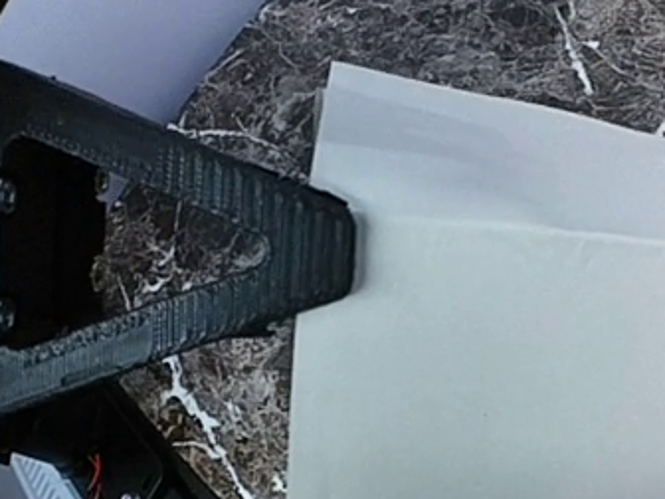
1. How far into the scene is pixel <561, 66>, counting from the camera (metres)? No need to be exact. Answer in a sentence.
From the look of it, pixel <561, 66> is 0.39 metres from the camera.
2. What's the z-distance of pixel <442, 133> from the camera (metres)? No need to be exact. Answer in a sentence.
Pixel <442, 133> lies at roughly 0.16 metres from the camera.
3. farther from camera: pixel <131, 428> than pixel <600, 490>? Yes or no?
Yes.
